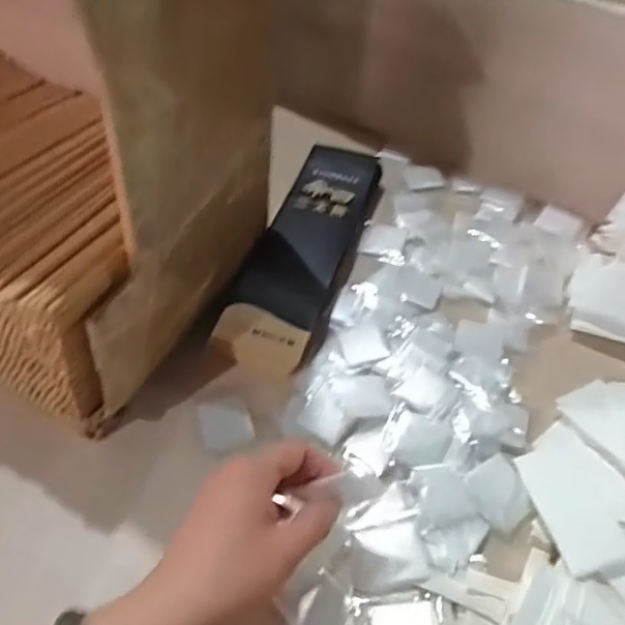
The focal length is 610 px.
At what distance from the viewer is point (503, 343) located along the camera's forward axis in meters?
0.534

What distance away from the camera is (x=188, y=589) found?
313 millimetres

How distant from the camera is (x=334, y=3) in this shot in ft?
2.084

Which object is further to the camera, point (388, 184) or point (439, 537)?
point (388, 184)

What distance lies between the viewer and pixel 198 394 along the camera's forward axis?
1.657 ft

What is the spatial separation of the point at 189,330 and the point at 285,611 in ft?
0.750

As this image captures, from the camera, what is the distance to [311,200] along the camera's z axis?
60.9 cm

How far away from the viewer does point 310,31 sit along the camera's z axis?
0.657 m

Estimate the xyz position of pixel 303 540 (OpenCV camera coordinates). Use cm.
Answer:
(-0.5, 12.9, 34.6)

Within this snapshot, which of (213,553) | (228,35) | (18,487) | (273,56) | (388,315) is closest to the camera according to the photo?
(213,553)

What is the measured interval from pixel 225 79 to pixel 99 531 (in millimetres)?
320

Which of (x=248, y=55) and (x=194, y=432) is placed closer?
(x=248, y=55)

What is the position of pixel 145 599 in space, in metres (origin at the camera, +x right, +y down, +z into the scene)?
(-0.084, 0.144, 0.306)

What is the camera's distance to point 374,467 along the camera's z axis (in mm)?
456

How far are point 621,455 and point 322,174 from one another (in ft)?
1.243

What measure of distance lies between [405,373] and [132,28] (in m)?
0.320

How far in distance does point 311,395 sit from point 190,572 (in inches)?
7.80

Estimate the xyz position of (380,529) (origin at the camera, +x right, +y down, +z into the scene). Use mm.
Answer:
(47, 151, 427)

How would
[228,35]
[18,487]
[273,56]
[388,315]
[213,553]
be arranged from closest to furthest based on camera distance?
[213,553] < [228,35] < [18,487] < [388,315] < [273,56]

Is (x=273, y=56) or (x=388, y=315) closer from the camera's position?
(x=388, y=315)

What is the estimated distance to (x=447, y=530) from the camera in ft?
1.392

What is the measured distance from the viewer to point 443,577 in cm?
40.5

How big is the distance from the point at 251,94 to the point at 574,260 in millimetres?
342
